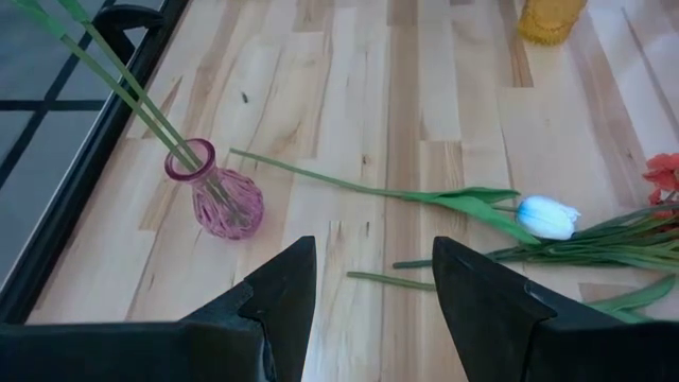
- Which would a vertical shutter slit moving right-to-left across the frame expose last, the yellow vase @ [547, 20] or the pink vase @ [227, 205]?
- the pink vase
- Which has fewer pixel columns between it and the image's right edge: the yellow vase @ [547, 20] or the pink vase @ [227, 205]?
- the yellow vase
